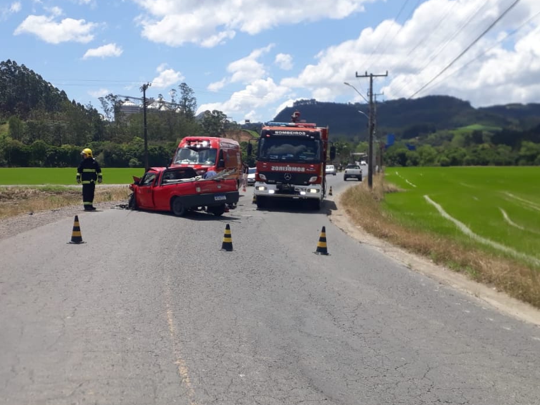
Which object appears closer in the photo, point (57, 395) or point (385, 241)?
point (57, 395)

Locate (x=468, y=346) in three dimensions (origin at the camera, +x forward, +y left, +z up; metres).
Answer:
(6.65, -2.18, -1.58)

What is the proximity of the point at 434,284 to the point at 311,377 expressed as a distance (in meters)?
5.95

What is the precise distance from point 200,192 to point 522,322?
39.1 feet

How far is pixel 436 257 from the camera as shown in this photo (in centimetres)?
1378

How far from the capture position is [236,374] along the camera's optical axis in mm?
5141

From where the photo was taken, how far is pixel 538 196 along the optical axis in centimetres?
4937

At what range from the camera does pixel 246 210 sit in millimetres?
24004

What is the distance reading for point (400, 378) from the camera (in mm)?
5386

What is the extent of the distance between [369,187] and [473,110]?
101 ft

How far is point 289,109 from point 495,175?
93.5ft

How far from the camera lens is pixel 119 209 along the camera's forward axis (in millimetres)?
21169

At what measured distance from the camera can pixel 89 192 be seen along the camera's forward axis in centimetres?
1929

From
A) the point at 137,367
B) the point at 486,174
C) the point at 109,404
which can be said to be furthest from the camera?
the point at 486,174

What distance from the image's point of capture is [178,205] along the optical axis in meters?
18.8

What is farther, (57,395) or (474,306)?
(474,306)

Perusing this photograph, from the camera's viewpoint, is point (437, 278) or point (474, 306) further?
point (437, 278)

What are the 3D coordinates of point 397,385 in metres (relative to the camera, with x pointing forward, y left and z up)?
(5.20, -1.10, -1.58)

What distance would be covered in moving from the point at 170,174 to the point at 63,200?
1002 cm

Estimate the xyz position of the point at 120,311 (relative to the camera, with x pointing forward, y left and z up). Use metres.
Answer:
(6.96, 1.76, -1.28)

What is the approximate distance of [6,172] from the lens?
6582cm

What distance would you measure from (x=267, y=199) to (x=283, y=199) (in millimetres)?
1637

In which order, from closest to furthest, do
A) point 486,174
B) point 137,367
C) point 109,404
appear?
point 109,404, point 137,367, point 486,174
